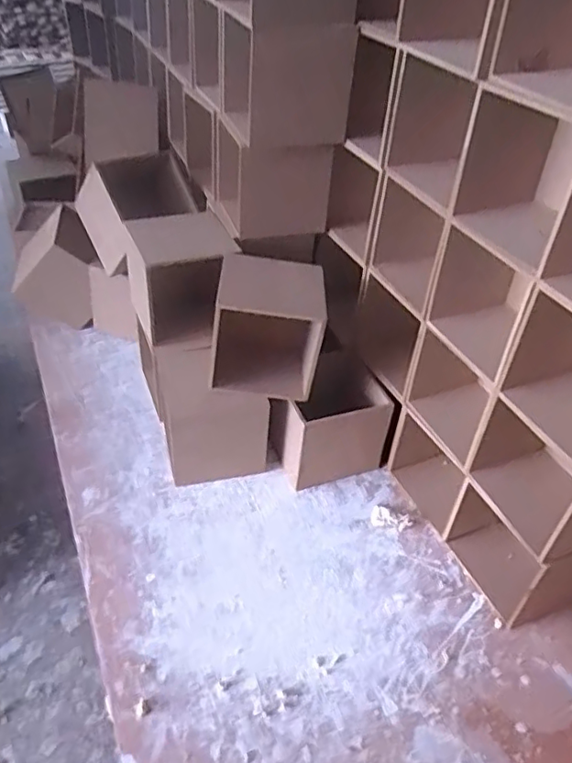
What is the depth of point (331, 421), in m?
0.650
